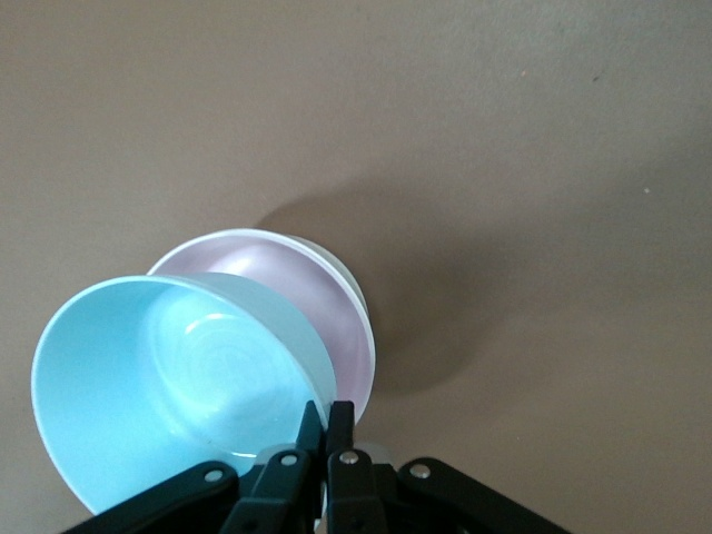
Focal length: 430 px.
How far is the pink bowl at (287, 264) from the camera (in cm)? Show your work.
Physical size ≈ 11.2 cm
Edges: (202, 236), (374, 357)
Apparent size = √((374 − 202)² + (357 − 236)²) = 210 px
Depth = focal length × physical size ÷ apparent size = 430 × 11.2 ÷ 210 = 22.9 cm
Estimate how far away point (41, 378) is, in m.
0.150
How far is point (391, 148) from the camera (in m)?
0.216
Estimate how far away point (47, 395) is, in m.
0.152
